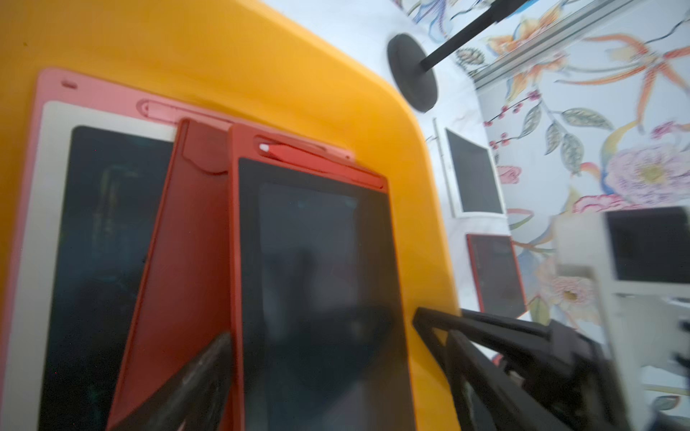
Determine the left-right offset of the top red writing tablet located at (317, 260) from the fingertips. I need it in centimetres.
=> 1.4 to the left
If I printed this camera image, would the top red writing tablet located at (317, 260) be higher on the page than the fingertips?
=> yes
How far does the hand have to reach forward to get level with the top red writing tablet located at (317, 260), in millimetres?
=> 50
